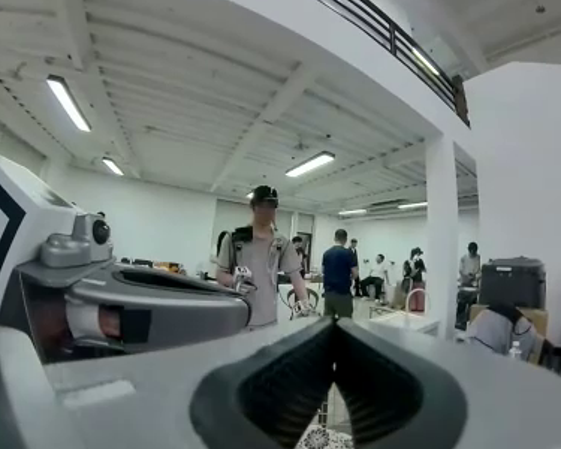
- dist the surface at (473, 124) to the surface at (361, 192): 9.7 ft
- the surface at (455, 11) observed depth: 8.2 ft
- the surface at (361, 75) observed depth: 4.3 ft
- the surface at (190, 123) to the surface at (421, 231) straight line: 17.1 ft
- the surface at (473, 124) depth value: 6.8 ft
